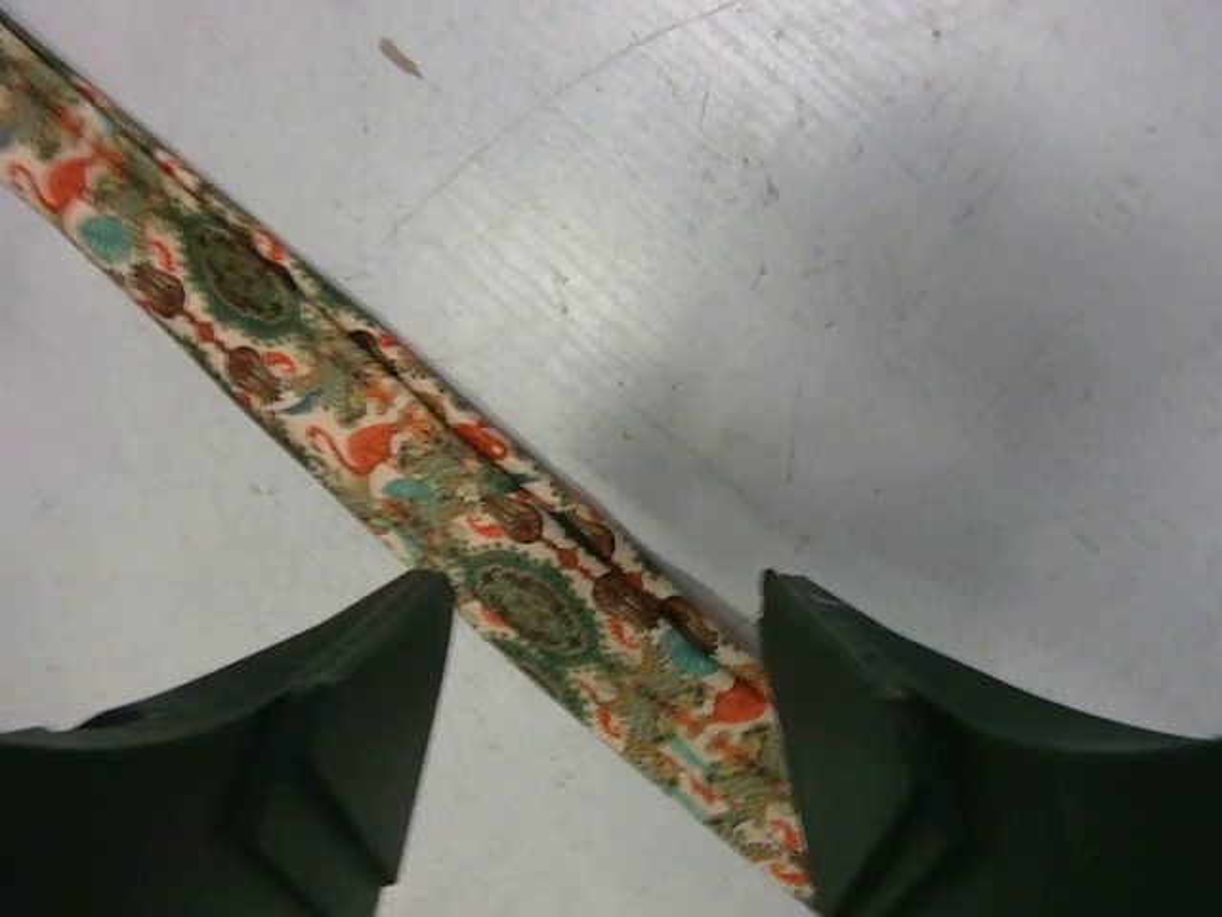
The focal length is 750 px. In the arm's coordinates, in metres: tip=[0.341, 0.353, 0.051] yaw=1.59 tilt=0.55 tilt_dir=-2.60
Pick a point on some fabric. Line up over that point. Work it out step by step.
Fabric: pixel (558, 587)
Spot straight below the gripper: (645, 467)
Offset right in the image ≈ -0.020 m
Offset up in the image ≈ -0.032 m
Image right, in the arm's axes = (cos(yaw), sin(yaw)) = (cos(1.59), sin(1.59)) = (-0.019, 1.000)
Image up, in the arm's axes = (-sin(yaw), cos(yaw)) = (-1.000, -0.019)
Move = offset right × image right + offset up × image up = -0.020 × (-0.019, 1.000) + (-0.032) × (-1.000, -0.019) = (0.032, -0.019) m
New position = tip + move = (0.341, 0.353) + (0.032, -0.019) = (0.373, 0.334) m
Distance to move = √(0.032² + (-0.019)²) = 0.037 m
Lined up before the move (within 0.02 m)? 0.037 ≥ 0.02, so no
